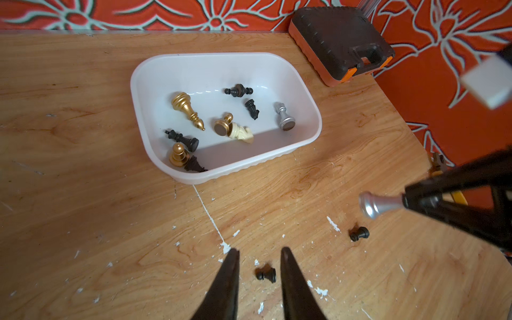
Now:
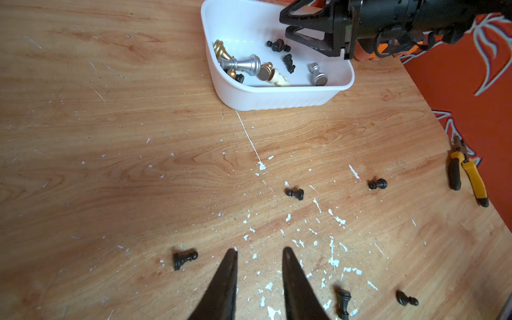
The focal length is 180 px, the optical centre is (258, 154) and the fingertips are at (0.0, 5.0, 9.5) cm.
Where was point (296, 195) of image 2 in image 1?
[268, 277]
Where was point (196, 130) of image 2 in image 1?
[141, 222]
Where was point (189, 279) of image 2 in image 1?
out of view
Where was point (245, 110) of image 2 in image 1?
[201, 182]
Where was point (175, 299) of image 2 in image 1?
out of view
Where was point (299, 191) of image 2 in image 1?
[271, 271]
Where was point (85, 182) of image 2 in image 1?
out of view
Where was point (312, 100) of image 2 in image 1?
[279, 154]
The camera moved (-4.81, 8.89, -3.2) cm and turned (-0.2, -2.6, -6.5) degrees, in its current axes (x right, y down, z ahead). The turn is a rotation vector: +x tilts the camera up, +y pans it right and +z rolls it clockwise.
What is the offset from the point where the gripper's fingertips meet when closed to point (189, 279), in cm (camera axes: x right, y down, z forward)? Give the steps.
Match in image 1: out of view, so can't triangulate
Depth ~ 18.7 cm
Right of the camera ~ -7.3 cm
Down from the camera ~ 12.2 cm
From the fingertips = (right, down, depth) - fingertips = (-7.3, 12.2, 18.7) - (0.0, 5.0, 9.5) = (-7.3, 7.2, 9.2) cm
Between the fingers? no
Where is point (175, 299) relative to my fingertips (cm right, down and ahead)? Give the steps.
Match in image 1: out of view, so can't triangulate
Depth ~ 17.8 cm
Right of the camera ~ -8.3 cm
Down from the camera ~ 13.4 cm
From the fingertips = (right, down, depth) - fingertips = (-8.3, 13.4, 17.8) - (0.0, 5.0, 9.5) = (-8.3, 8.4, 8.3) cm
Between the fingers? no
